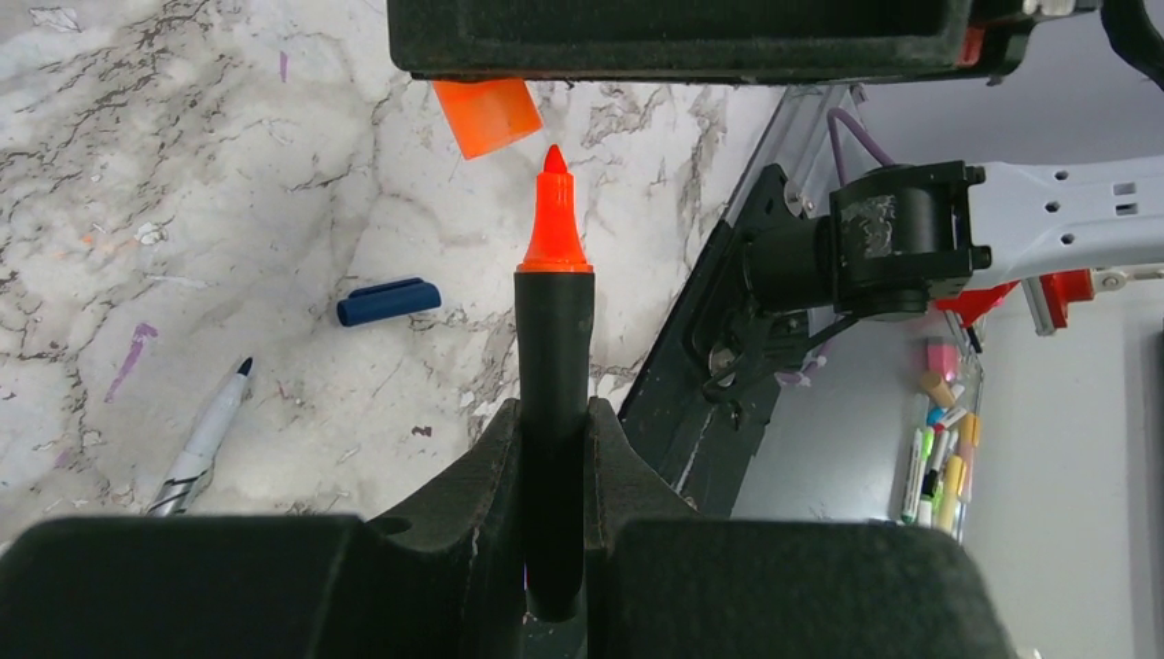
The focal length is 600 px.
please estimate depth for the orange highlighter 118 mm.
Looking at this picture, how long is the orange highlighter? 100 mm.
Quick check: width of the orange highlighter? 14 mm.
